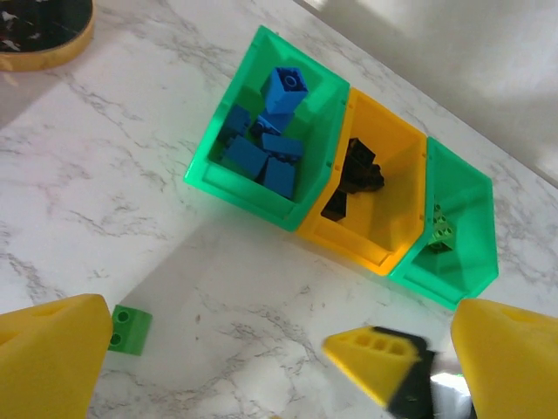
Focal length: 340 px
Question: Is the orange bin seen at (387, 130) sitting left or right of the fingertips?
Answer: Right

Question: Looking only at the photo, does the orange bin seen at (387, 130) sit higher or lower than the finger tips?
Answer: Higher

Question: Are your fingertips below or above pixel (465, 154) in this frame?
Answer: Below

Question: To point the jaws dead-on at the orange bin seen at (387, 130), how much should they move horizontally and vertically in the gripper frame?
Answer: 12.9 centimetres right and 5.2 centimetres down

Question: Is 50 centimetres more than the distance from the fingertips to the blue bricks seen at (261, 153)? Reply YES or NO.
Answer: YES

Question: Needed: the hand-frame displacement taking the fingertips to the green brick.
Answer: 11.1 centimetres left, 12.7 centimetres down and 10.1 centimetres forward

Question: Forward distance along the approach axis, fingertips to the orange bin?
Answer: 34.9 centimetres

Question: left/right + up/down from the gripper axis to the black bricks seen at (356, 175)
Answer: 8.6 centimetres right and 9.2 centimetres down

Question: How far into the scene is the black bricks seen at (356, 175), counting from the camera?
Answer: 40.3 centimetres

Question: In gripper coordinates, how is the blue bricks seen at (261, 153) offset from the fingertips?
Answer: 2.2 centimetres left, 5.3 centimetres down and 26.8 centimetres forward

